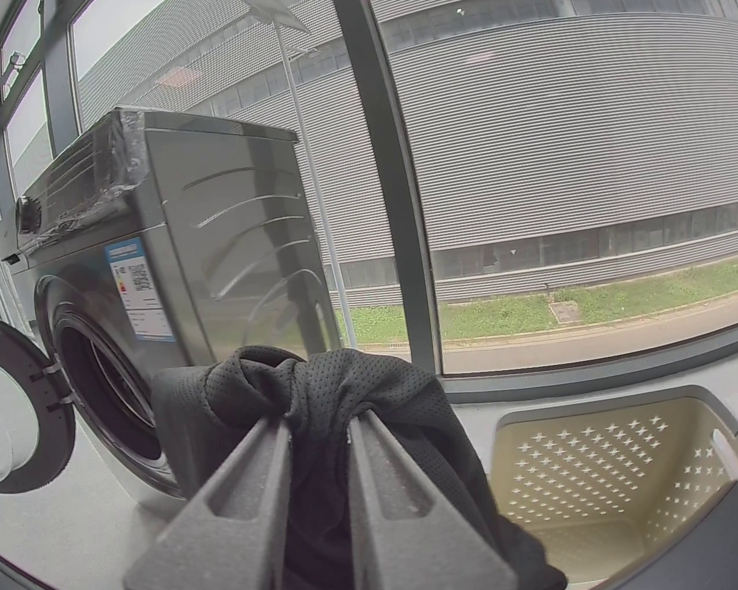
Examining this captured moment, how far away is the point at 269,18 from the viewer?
585mm

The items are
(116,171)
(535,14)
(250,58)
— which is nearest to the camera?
(116,171)

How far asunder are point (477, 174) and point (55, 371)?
105.3 cm

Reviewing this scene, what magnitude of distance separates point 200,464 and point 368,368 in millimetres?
66

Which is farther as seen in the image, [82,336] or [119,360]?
[82,336]

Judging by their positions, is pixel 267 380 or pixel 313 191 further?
pixel 313 191

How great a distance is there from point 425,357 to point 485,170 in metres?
0.492

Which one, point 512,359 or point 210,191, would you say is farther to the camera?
point 512,359

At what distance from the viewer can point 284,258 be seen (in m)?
0.459

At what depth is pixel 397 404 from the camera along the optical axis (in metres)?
0.092

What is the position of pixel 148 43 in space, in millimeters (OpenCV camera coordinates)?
(-787, -918, 675)

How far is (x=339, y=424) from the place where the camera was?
0.081 meters

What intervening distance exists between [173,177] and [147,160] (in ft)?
0.119

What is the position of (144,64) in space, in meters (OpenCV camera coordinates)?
(-0.809, -0.847, 0.710)

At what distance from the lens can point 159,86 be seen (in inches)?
29.04

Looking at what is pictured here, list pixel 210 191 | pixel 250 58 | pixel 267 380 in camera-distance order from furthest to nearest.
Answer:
pixel 250 58 → pixel 210 191 → pixel 267 380

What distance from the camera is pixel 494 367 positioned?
36.22 inches

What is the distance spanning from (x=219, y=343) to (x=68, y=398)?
1.678 ft

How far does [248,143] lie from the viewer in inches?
14.80

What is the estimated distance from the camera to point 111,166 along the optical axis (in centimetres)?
18.6

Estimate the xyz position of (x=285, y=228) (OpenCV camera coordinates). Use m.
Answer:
(-0.134, -0.106, 0.466)

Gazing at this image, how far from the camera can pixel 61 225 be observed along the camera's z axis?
0.229m

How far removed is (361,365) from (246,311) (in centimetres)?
30.2
